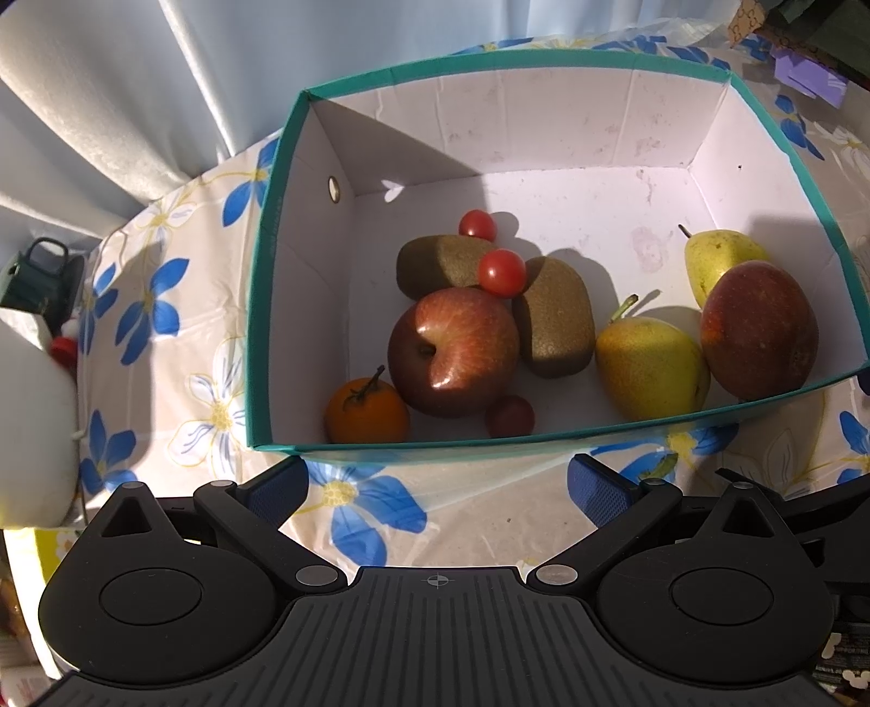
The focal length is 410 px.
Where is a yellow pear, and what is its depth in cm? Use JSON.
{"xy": [653, 371], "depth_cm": 17.2}
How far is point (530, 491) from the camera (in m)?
0.214
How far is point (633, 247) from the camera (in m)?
0.248
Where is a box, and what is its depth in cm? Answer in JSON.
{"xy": [590, 153], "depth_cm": 25.8}
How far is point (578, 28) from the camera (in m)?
0.329
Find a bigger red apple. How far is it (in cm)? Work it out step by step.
Location: (454, 347)
Edges: (387, 352), (518, 352)
Apparent span = 518 - 387 = 131 px
Actual span ≈ 6.5 cm
Depth = focal length * actual span / apparent span = 410 * 6.5 / 131 = 20.3 cm
